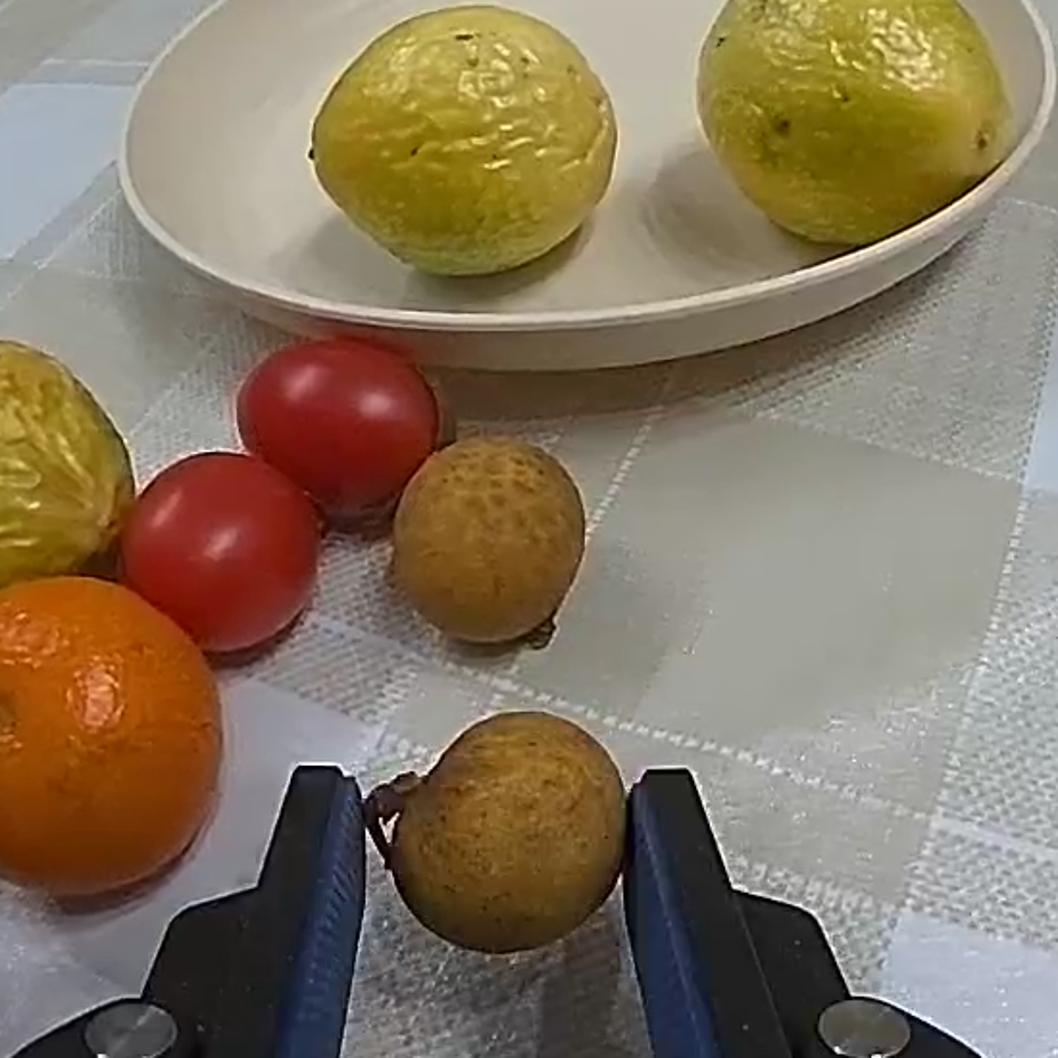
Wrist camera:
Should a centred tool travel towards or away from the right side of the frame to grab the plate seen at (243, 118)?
away from
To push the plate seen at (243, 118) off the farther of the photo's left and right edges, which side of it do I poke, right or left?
left
